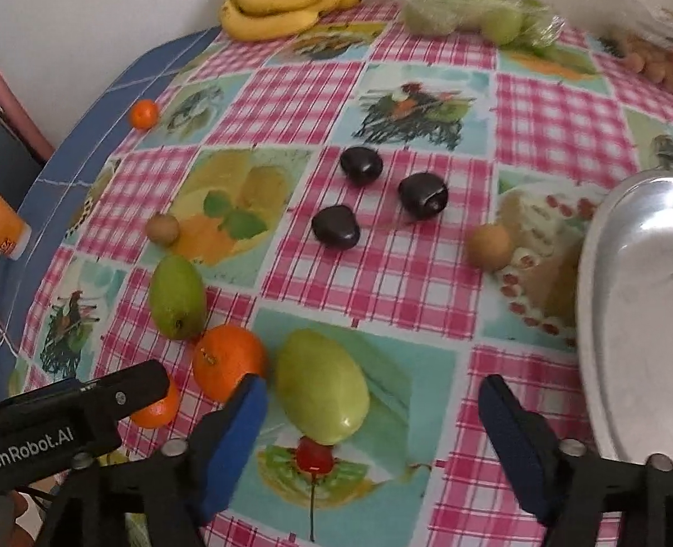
1. What's the depth to the spot at (643, 127)? I need it in cm. Answer in a sentence.
Its depth is about 18.7cm.
2. For this image, determine the depth of the spot at (343, 488). I need it in cm. Answer in a sentence.
It's roughly 13.8cm from the lens.
3. Which of these two is further from the camera: the spot at (273, 337), the spot at (311, 10)? Answer in a sentence.
The spot at (311, 10), it's more distant.
4. The spot at (523, 38) and the spot at (565, 379): which is further from the camera? Answer in a sentence.
The spot at (523, 38) sits farther back.
5. What depth would a depth sensor at the camera report for the spot at (622, 317)? I need it in cm. Answer in a sentence.
I'd estimate 13.8cm.
6. What's the length of the vector from the spot at (311, 10) to the spot at (565, 379)? I need it in cm. Tell me briefly.
Best guess: 46.5cm.
